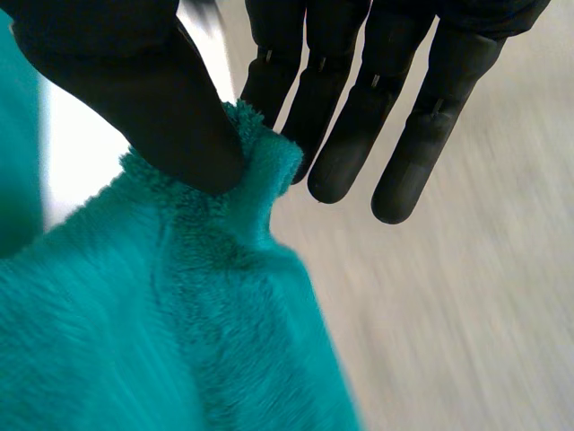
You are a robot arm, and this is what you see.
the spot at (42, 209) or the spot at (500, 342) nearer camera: The spot at (42, 209).
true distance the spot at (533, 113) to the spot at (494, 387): 43 cm.
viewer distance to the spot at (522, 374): 52 cm.
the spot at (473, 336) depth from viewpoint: 54 cm.
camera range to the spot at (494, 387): 53 cm.
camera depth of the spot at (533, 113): 56 cm.
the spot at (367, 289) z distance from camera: 60 cm.
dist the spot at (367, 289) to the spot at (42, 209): 49 cm.
